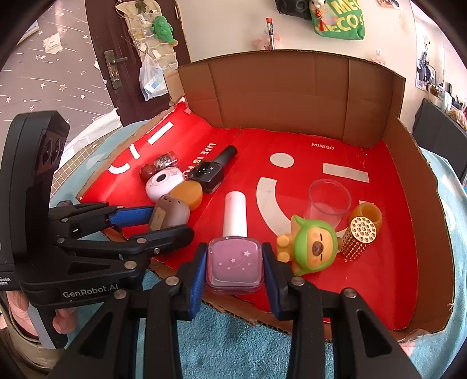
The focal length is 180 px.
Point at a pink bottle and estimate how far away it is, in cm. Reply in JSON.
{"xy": [233, 262], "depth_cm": 10.3}
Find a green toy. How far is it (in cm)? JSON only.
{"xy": [313, 248], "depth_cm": 10.8}
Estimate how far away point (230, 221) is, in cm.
12.8
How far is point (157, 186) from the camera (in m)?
0.195
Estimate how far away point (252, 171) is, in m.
0.218
